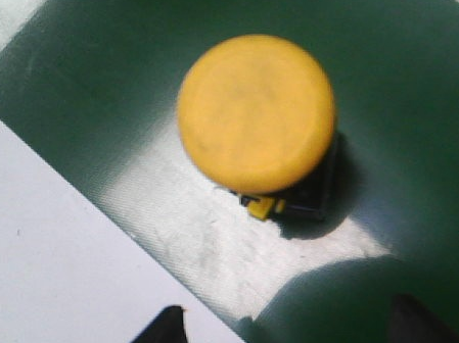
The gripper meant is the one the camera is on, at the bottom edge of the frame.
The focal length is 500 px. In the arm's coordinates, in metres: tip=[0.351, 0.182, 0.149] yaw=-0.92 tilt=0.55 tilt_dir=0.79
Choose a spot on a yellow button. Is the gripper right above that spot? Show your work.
Yellow button: pixel (256, 101)
Spot straight below the gripper: (310, 325)
Offset right in the image ~ -0.007 m
Offset up in the image ~ 0.055 m
Image right, in the arm's axes = (cos(yaw), sin(yaw)) = (cos(-0.92), sin(-0.92)) = (0.606, -0.796)
Image up, in the arm's axes = (-sin(yaw), cos(yaw)) = (0.796, 0.606)
Move = offset right * image right + offset up * image up = -0.007 * (0.606, -0.796) + 0.055 * (0.796, 0.606) = (0.040, 0.039) m
Target = tip + move = (0.351, 0.182) + (0.040, 0.039) = (0.391, 0.221) m
Distance to move = sqrt(0.040**2 + 0.039**2) = 0.056 m
Lined up (within 0.02 m)? 0.056 >= 0.02, so no
